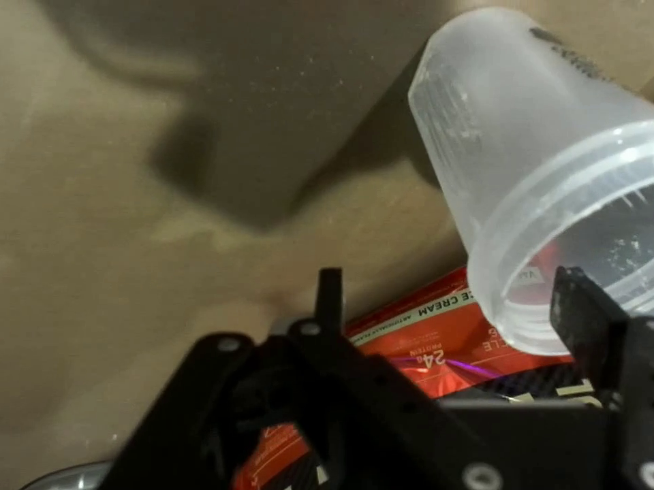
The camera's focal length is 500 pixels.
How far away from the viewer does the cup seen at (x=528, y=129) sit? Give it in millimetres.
In this image, the depth of the cup seen at (x=528, y=129) is roughly 155 mm.
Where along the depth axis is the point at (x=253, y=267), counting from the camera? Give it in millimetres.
From the lens, the point at (x=253, y=267) is about 323 mm away.
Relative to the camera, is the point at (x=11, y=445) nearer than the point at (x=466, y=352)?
No.
